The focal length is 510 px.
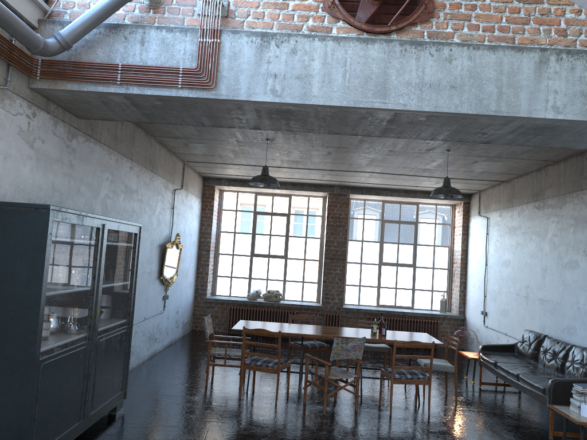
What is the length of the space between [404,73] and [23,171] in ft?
12.1

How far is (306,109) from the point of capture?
4.90 m

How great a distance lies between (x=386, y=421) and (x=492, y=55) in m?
4.49

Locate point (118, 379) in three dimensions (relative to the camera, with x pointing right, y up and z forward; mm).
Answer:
(-2084, -1900, 6051)

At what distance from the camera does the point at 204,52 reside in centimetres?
477

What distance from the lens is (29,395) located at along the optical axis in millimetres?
4037

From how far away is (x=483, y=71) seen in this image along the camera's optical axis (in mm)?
4702

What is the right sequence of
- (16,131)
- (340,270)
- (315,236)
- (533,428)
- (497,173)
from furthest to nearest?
(315,236) > (340,270) > (497,173) > (533,428) > (16,131)

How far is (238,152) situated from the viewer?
953 cm

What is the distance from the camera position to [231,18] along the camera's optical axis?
490 centimetres

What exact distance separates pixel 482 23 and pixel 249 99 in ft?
7.66

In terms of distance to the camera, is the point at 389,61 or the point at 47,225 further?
the point at 389,61

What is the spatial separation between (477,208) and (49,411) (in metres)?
10.4

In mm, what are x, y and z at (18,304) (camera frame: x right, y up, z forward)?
(-2213, -681, 4093)

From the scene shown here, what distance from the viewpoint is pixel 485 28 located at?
4.84m

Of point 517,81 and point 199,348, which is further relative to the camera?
point 199,348

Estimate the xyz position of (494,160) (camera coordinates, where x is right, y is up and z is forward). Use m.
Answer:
(3.48, 1.03, 8.79)

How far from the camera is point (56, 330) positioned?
14.6 ft

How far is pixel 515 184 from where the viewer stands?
10137 millimetres

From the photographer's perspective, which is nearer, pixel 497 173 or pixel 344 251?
pixel 497 173

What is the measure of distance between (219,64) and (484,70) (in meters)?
2.45

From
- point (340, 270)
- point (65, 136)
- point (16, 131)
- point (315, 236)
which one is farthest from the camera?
point (315, 236)

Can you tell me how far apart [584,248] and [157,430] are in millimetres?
6385
